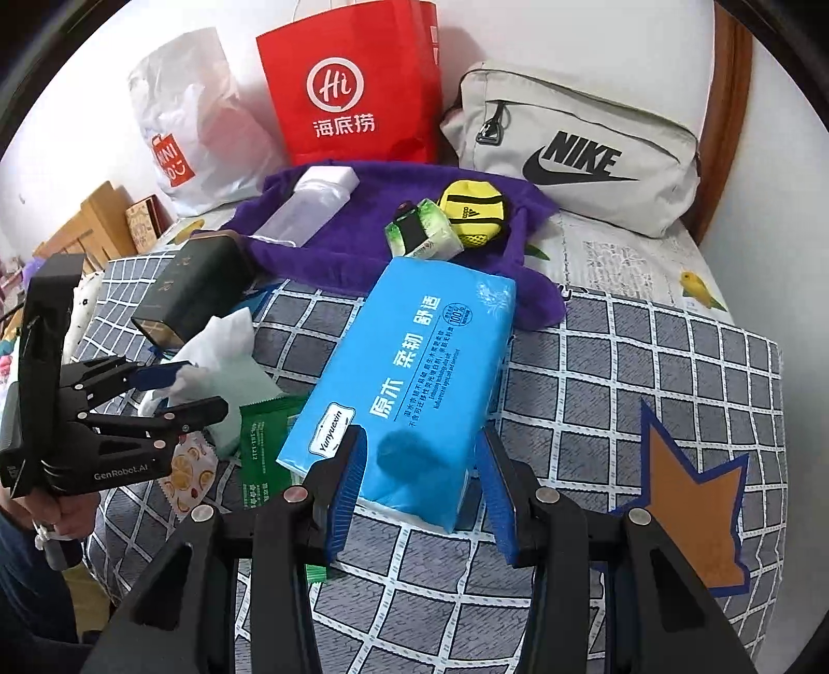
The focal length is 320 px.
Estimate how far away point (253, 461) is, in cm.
18.1
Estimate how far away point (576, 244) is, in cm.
30.2
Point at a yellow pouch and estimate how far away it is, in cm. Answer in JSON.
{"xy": [474, 212], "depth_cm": 29.8}
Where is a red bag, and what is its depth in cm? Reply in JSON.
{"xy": [352, 87], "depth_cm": 29.7}
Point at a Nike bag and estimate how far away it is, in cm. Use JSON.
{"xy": [570, 151], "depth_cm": 28.4}
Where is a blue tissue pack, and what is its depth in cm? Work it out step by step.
Location: (414, 363)
Edges: (333, 351), (489, 410)
Size in the image = √((489 − 333)² + (410 − 351)²) = 167 px
Real size ≈ 8.9 cm
Distance = focal length × real size ÷ size in the image = 320 × 8.9 ÷ 167 = 17.1 cm
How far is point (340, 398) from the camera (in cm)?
15.2
